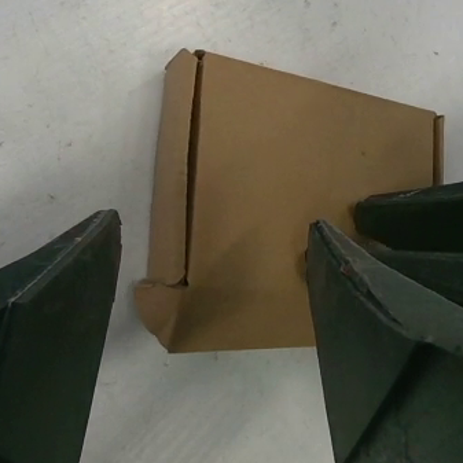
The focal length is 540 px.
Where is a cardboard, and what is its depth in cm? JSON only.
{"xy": [267, 151], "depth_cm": 20.1}
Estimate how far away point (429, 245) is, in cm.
20.0
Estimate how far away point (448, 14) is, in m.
0.302
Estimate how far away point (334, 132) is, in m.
0.218
